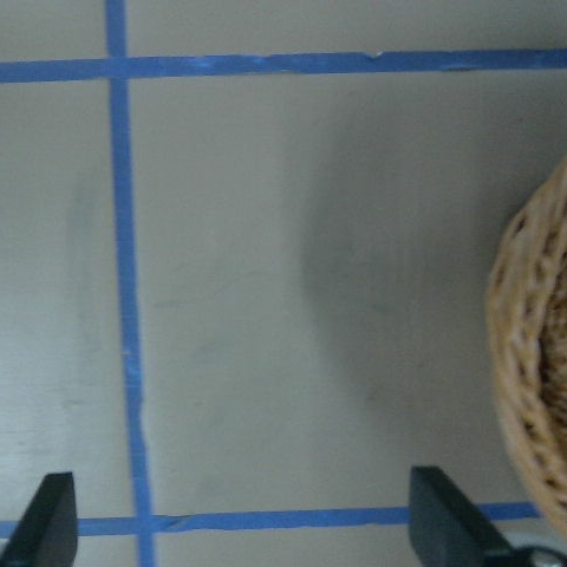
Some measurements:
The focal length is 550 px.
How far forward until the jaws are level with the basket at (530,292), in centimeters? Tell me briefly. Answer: Roughly 5.4 centimetres.
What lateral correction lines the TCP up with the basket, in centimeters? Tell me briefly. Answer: Roughly 11.6 centimetres right for the basket.
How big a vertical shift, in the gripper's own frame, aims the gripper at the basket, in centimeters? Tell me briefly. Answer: About 5.1 centimetres up.
